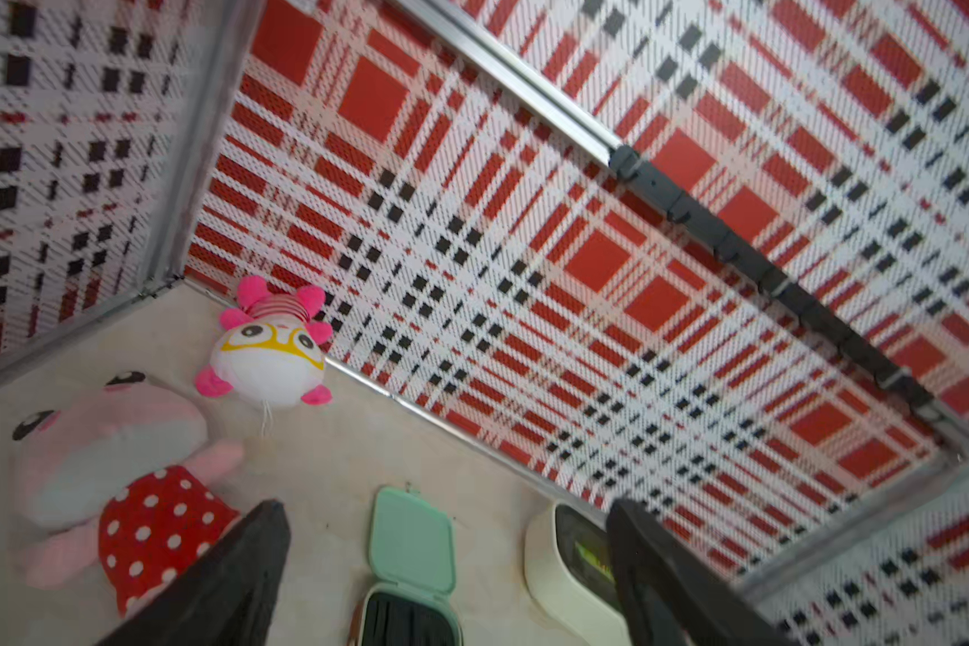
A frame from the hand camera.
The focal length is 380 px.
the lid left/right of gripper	Left
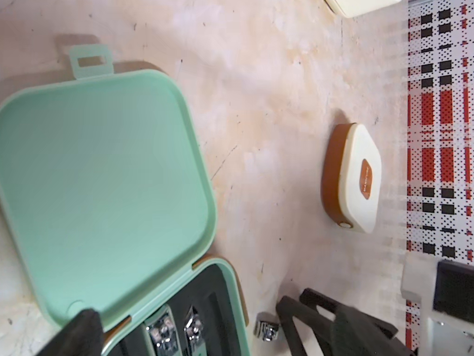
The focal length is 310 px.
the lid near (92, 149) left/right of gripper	Left
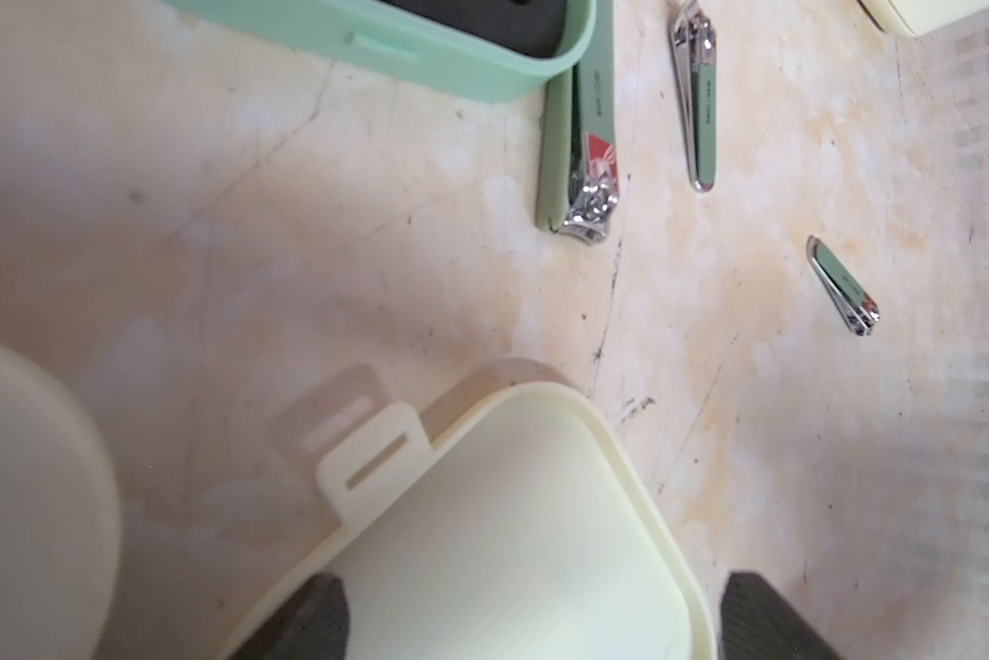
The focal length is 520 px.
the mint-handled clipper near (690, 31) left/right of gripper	Right
